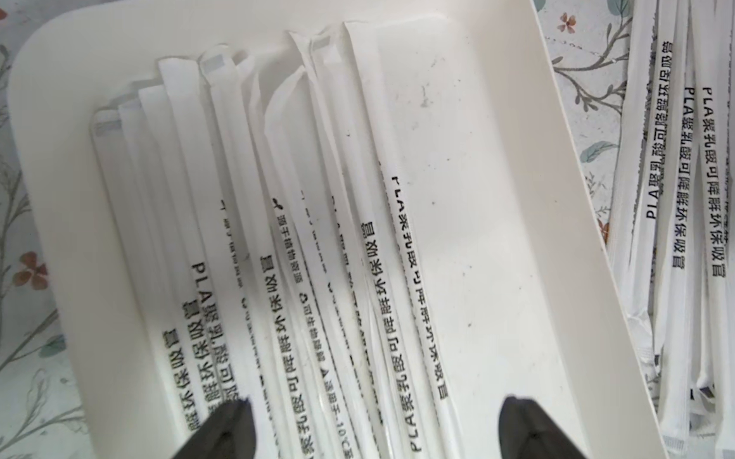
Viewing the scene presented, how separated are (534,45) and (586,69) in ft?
0.215

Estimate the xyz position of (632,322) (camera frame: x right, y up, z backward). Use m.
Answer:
(0.125, -0.041, -0.199)

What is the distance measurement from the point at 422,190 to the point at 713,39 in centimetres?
19.2

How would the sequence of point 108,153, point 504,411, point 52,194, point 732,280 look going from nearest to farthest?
point 504,411 < point 52,194 < point 108,153 < point 732,280

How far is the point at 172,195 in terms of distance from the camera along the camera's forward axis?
0.171 meters

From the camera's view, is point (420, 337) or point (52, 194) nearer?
point (52, 194)

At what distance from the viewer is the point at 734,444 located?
0.666 ft

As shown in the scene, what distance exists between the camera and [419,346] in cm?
18.2

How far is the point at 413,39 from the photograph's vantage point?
7.34 inches

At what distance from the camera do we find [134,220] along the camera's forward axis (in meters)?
0.171

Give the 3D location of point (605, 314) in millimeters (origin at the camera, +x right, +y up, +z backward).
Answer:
(97, -32, -172)

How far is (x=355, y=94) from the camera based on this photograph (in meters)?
0.179

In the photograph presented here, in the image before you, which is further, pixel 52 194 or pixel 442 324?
pixel 442 324

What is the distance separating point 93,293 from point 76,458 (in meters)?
0.068

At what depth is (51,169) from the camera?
0.144 metres

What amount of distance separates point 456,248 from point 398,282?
0.030 meters

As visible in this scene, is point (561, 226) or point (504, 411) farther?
point (561, 226)

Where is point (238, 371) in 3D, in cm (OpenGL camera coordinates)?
(-4.9, -5.0, -17.4)

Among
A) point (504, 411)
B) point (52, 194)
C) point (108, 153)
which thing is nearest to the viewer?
point (504, 411)

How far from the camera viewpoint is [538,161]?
182 mm

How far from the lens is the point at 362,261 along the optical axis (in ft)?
0.579

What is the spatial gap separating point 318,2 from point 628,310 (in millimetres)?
191

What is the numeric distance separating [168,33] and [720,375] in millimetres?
289
